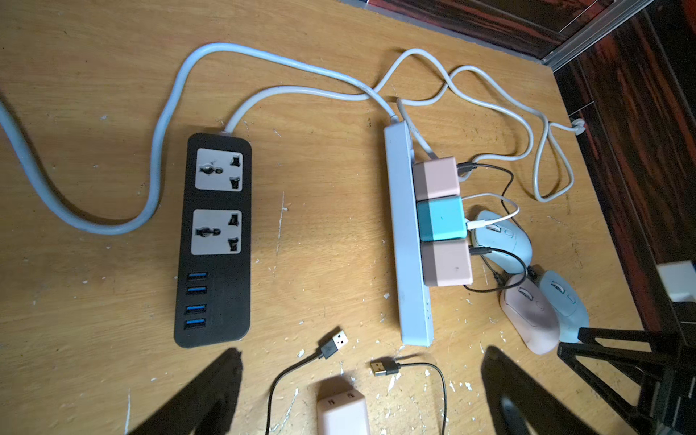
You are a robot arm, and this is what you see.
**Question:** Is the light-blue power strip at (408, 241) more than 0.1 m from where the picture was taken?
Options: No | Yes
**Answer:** Yes

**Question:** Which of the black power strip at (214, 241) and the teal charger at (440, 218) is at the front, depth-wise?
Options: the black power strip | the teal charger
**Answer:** the black power strip

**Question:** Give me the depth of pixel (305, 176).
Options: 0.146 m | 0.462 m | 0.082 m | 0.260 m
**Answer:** 0.260 m

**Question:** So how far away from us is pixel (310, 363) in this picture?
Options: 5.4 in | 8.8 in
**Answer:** 8.8 in

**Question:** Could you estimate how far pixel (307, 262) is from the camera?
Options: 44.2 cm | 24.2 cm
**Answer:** 24.2 cm

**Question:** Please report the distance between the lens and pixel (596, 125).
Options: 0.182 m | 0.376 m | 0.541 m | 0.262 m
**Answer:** 0.541 m

